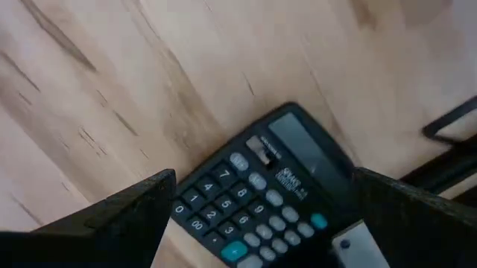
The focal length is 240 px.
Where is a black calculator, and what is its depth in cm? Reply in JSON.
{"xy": [276, 201], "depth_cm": 21.1}
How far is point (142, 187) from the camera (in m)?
0.082
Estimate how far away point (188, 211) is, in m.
0.210
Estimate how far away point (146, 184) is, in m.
0.085
